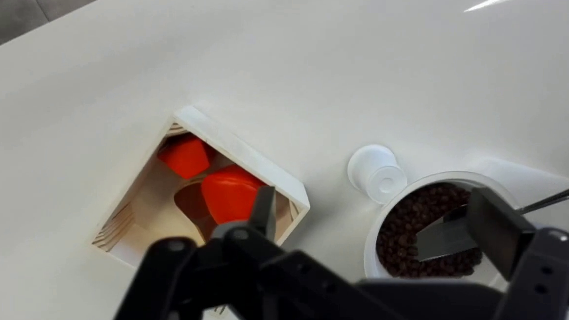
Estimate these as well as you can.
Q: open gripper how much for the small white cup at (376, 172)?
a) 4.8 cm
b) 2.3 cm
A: a
